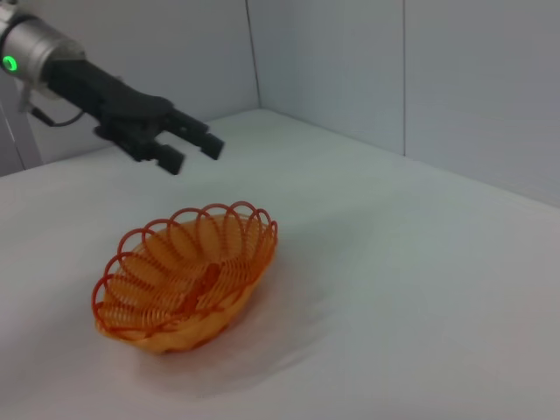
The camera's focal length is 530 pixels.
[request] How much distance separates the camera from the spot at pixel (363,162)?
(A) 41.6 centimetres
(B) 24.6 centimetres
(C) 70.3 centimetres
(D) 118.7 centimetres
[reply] (C) 70.3 centimetres
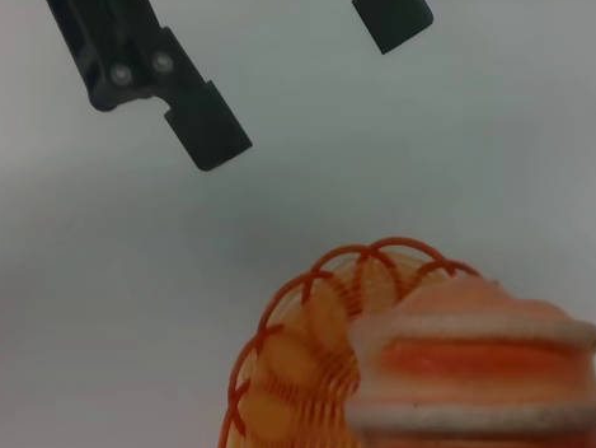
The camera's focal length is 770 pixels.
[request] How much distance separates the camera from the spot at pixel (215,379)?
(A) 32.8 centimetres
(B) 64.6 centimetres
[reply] (A) 32.8 centimetres
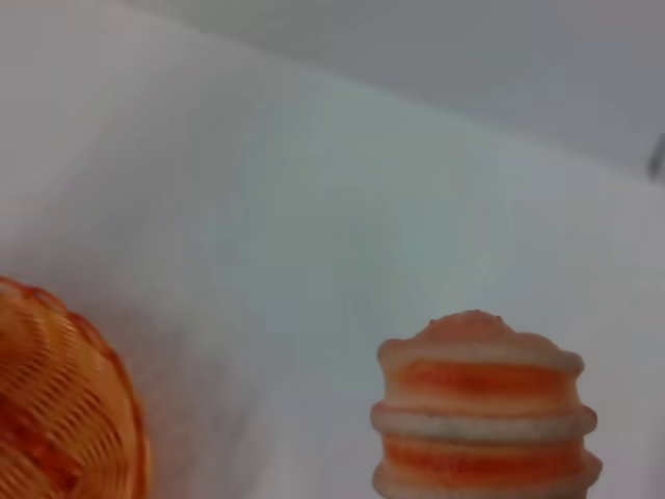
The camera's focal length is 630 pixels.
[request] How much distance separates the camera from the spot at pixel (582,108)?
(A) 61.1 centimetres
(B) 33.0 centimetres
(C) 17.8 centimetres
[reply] (B) 33.0 centimetres
